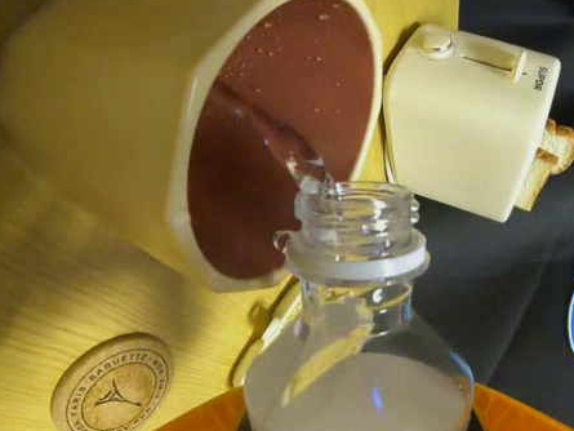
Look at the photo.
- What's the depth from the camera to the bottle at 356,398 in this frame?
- The depth is 8.7 centimeters.
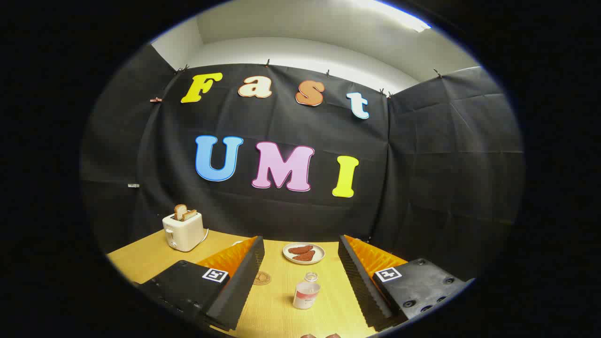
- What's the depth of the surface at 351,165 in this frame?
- The depth is 98.8 centimeters.
